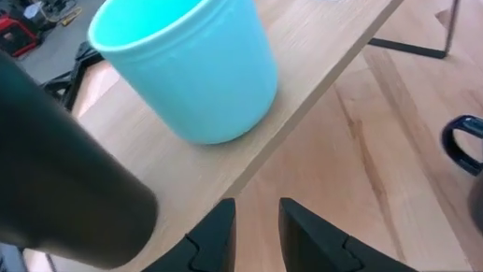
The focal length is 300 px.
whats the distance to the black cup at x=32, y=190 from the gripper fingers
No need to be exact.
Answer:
9 centimeters.
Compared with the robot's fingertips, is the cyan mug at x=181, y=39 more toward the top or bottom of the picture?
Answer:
Top.
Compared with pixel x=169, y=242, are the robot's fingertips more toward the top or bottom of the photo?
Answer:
Top.
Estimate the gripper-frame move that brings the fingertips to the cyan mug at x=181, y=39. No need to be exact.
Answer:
3 centimeters left, 6 centimeters up, 4 centimeters forward.
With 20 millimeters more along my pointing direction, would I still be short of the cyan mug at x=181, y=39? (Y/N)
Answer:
Y.
